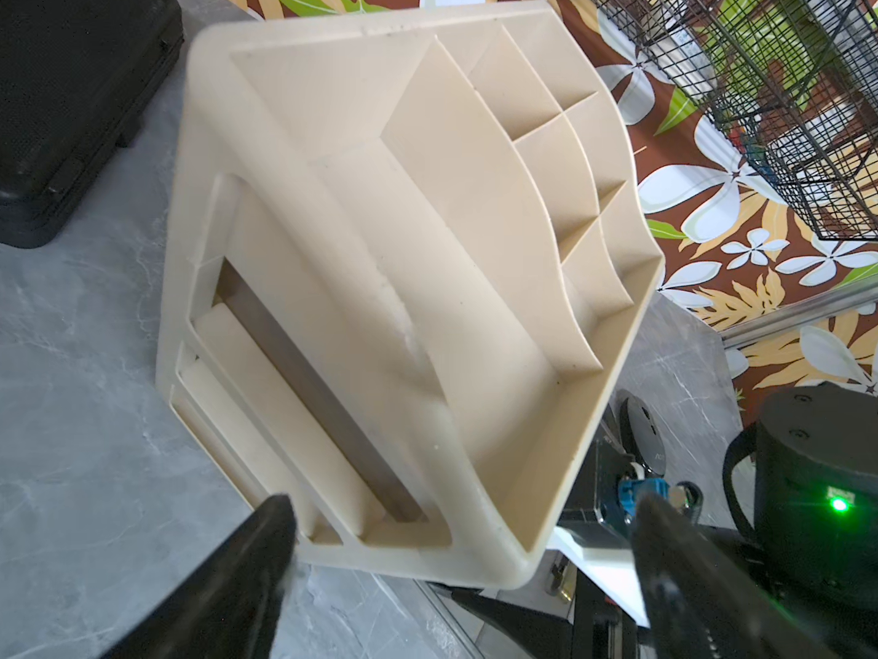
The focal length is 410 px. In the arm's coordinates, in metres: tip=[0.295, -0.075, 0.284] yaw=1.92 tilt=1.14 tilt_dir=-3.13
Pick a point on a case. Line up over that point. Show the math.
Case: at (1, 81)
Going straight down, the gripper lands at: (229, 552)
Gap right in the image ≈ -0.206 m
Gap up in the image ≈ 0.234 m
Image right, in the arm's axes = (cos(yaw), sin(yaw)) = (cos(1.92), sin(1.92)) = (-0.342, 0.940)
Image up, in the arm's axes = (-sin(yaw), cos(yaw)) = (-0.940, -0.342)
Move = gap right · image right + gap up · image up = -0.206 · (-0.342, 0.940) + 0.234 · (-0.940, -0.342) = (-0.150, -0.274) m
Target = tip + move = (0.295, -0.075) + (-0.150, -0.274) = (0.145, -0.349) m
Distance to move = √((-0.150)² + (-0.274)²) = 0.312 m
Lined up to begin with (within 0.02 m)? 0.312 ≥ 0.02, so no
